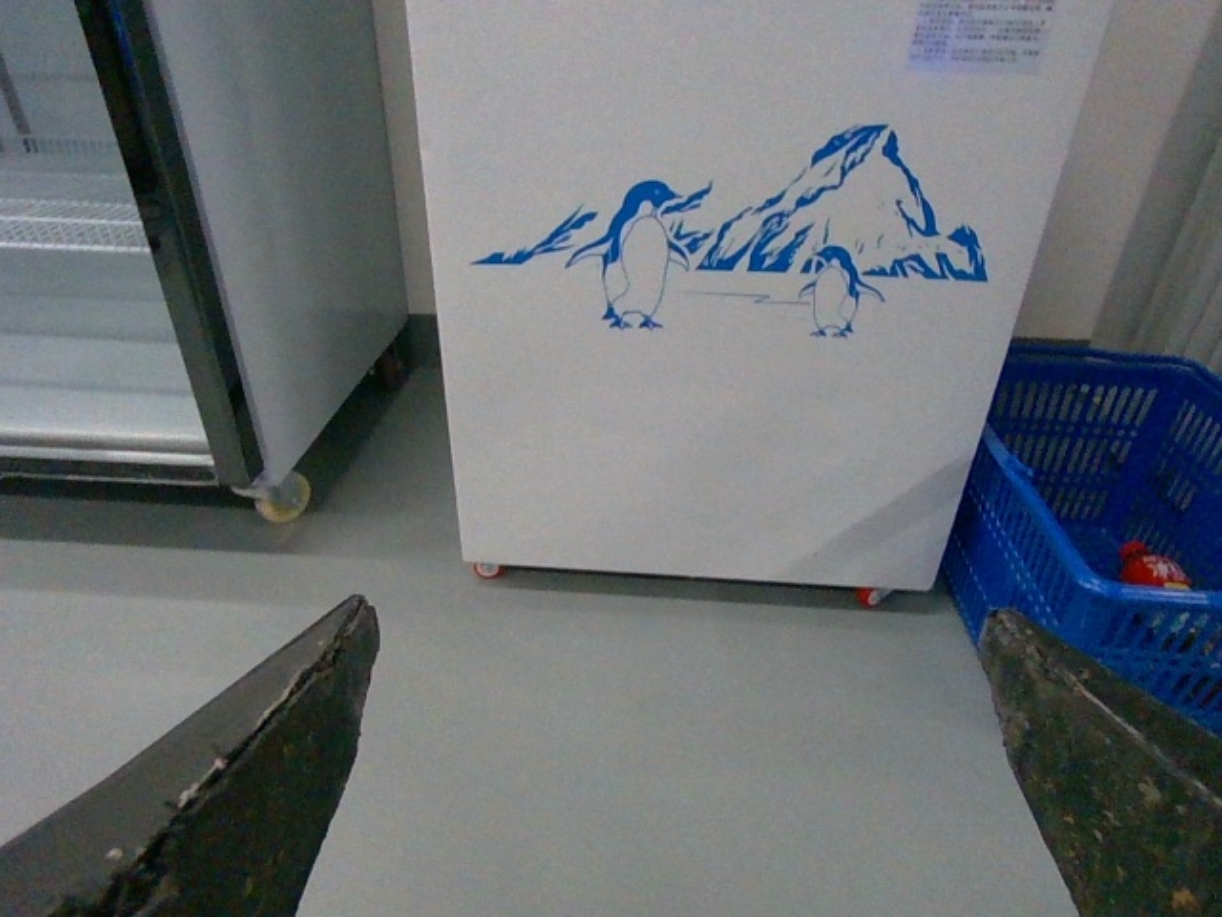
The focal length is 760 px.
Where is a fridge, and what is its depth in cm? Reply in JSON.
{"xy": [736, 230], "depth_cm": 61.4}
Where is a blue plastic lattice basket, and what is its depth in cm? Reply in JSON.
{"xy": [1100, 447], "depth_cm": 92.1}
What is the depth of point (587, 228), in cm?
62.4
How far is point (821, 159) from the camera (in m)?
0.583
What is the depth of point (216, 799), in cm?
6.6
